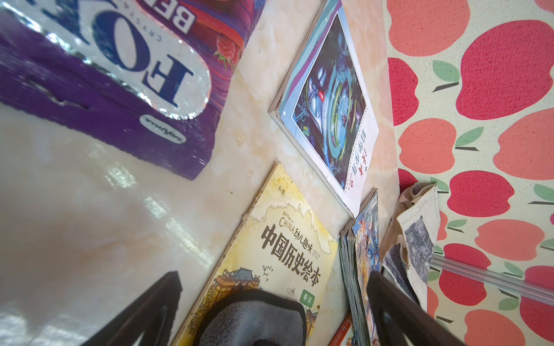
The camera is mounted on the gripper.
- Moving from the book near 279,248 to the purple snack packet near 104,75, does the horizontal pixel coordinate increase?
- no
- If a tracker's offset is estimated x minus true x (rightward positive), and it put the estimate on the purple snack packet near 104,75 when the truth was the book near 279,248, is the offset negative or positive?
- negative
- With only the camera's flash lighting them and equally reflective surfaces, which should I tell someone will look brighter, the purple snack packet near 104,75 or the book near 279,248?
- the purple snack packet
